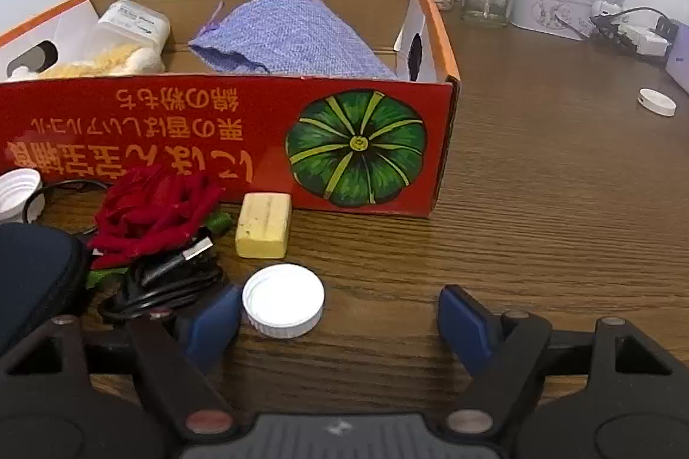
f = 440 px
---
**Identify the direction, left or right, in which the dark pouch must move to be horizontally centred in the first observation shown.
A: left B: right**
B

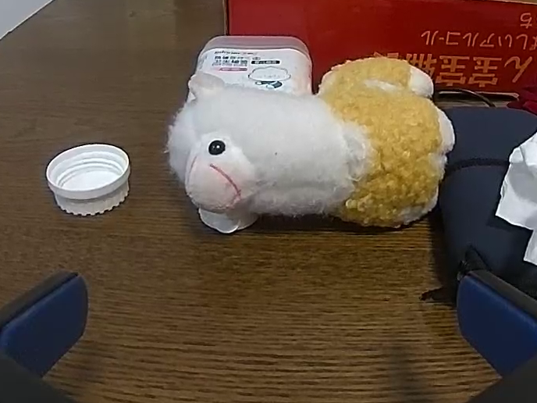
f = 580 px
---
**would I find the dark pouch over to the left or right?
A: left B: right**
B

